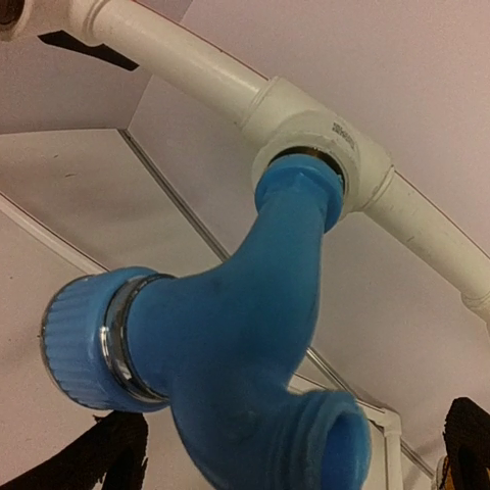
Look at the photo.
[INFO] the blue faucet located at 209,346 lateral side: Left
